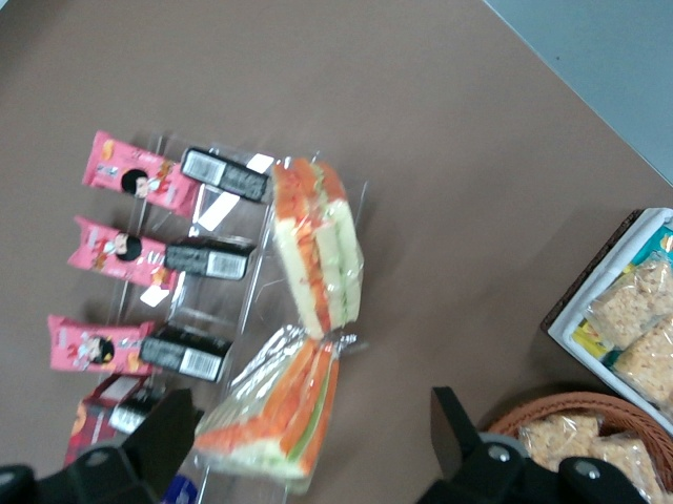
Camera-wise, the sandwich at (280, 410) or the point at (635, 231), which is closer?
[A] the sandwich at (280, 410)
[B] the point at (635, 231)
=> A
